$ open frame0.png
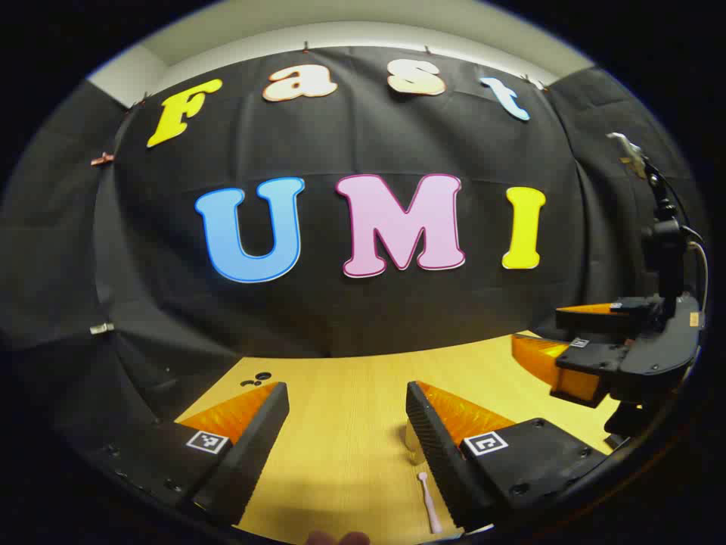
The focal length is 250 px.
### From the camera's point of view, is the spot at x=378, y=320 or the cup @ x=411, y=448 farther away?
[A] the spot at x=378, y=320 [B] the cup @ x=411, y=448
[A]

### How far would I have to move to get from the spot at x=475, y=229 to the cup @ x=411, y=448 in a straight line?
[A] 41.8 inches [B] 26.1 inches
[B]

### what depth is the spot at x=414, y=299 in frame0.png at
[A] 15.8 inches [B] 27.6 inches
[B]

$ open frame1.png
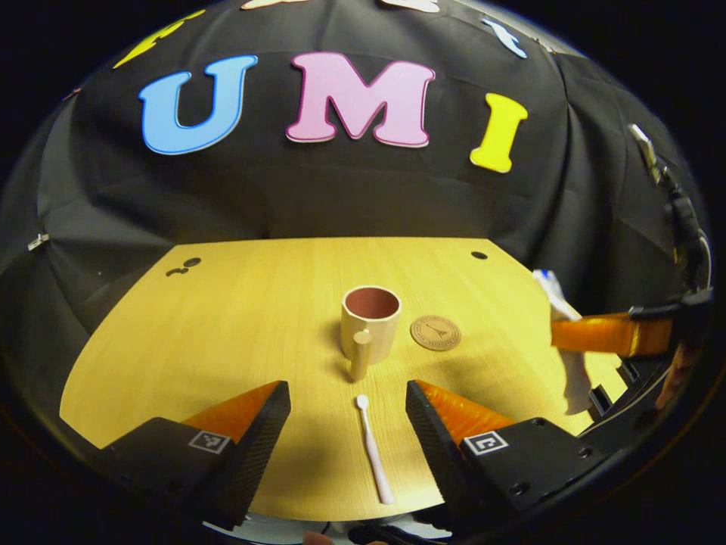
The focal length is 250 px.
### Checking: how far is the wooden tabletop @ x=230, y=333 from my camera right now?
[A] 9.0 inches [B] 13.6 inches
[B]

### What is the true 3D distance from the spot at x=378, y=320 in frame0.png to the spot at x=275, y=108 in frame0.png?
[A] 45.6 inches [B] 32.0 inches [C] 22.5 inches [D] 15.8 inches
[B]

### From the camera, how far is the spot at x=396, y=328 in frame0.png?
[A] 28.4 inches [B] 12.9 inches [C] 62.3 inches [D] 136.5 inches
[A]

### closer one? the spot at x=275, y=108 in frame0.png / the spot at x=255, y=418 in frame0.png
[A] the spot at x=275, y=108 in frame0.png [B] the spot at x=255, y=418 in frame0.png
[B]

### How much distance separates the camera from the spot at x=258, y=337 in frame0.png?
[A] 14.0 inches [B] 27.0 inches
[B]

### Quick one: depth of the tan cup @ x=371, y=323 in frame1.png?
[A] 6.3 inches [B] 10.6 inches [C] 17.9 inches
[B]

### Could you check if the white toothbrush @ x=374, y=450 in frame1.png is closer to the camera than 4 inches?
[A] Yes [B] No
[B]

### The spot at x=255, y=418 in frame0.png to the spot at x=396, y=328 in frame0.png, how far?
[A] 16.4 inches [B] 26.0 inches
[B]

